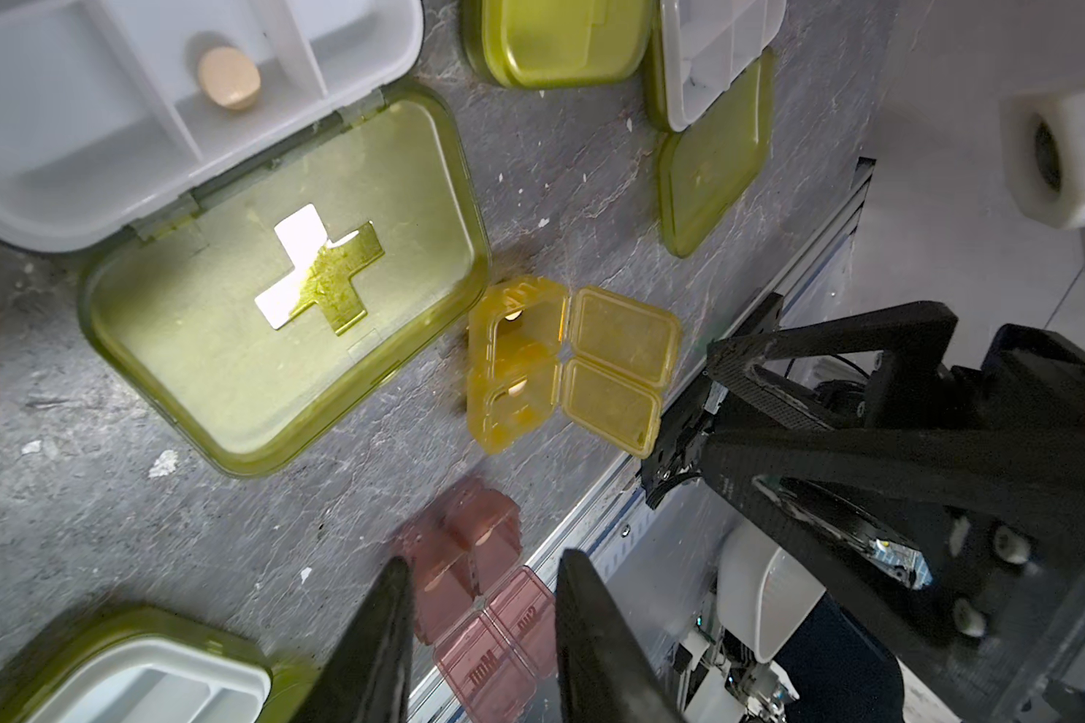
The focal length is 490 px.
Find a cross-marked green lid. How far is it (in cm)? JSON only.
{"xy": [265, 307], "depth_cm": 12.8}
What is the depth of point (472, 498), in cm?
21.5
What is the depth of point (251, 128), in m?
0.101
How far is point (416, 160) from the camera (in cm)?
14.2
